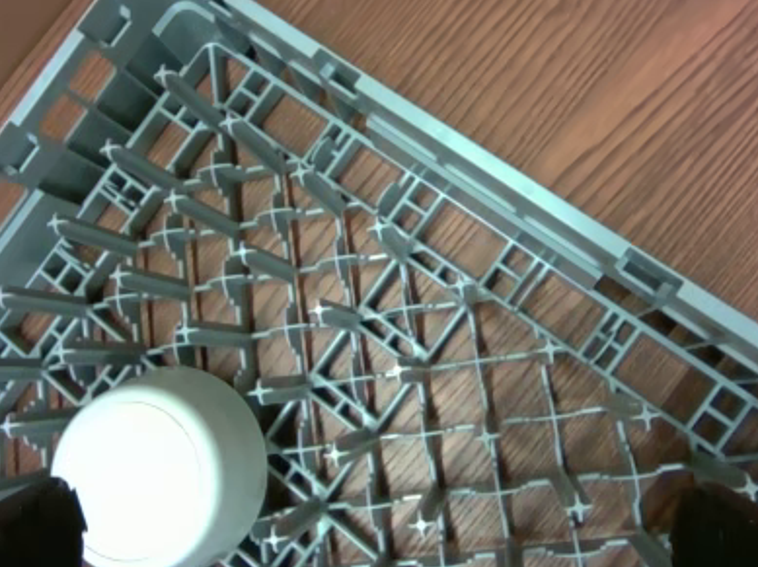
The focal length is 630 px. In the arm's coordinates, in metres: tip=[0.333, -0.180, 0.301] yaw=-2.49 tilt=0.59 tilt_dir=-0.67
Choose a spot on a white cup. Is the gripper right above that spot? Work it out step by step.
White cup: at (158, 460)
Going straight down, the gripper lands at: (456, 406)
Offset right in the image ≈ -0.149 m
Offset up in the image ≈ -0.026 m
Image right, in the arm's axes = (cos(yaw), sin(yaw)) = (cos(-2.49), sin(-2.49)) = (-0.795, -0.606)
Image up, in the arm's axes = (-sin(yaw), cos(yaw)) = (0.606, -0.795)
Move = offset right × image right + offset up × image up = -0.149 × (-0.795, -0.606) + (-0.026) × (0.606, -0.795) = (0.103, 0.111) m
New position = tip + move = (0.333, -0.180) + (0.103, 0.111) = (0.436, -0.069) m
Length of the move = √(0.103² + 0.111²) = 0.151 m
Lined up (within 0.02 m)? 0.151 ≥ 0.02, so no
